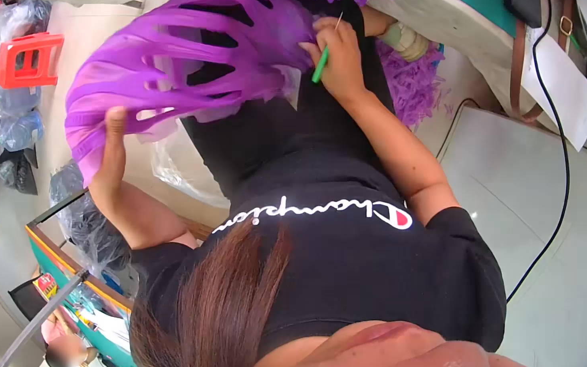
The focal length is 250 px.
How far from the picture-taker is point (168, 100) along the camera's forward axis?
24.7 cm

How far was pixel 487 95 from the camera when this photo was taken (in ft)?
2.424

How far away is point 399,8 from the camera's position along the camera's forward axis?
0.899 ft

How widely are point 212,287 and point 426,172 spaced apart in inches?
13.59

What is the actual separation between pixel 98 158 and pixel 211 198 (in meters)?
0.545

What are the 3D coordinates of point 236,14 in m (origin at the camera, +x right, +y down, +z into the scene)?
(-0.077, -0.228, 0.269)

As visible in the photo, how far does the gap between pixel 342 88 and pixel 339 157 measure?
114 millimetres

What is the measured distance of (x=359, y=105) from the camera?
0.345 meters

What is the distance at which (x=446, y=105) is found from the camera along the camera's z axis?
91.1 centimetres

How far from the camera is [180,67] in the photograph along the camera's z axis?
0.949 ft

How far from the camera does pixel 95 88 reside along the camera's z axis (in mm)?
163

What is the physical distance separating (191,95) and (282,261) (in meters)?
0.220

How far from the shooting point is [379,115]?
349 millimetres

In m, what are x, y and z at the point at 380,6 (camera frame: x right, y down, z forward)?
(0.147, -0.286, 0.307)

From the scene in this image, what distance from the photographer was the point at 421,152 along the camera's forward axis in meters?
0.353

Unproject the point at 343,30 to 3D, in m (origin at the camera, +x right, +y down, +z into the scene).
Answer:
(0.074, -0.218, 0.297)

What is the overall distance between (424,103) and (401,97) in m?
0.206
